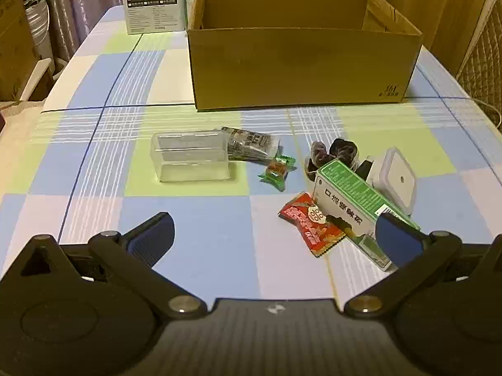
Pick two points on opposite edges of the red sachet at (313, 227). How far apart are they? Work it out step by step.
True size ≈ 6.6 cm
Edge pixels: (290, 200), (331, 247)
Size in the image = √((331 − 290)² + (247 − 200)²) = 62 px
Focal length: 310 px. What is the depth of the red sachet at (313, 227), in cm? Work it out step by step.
Distance = focal length × true size / size in the image = 310 × 6.6 / 62 = 33.0 cm
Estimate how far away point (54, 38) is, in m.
1.347
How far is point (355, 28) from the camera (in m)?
0.603
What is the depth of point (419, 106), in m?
0.497
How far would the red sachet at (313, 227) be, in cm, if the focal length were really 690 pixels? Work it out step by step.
Distance = focal length × true size / size in the image = 690 × 6.6 / 62 = 73.5 cm
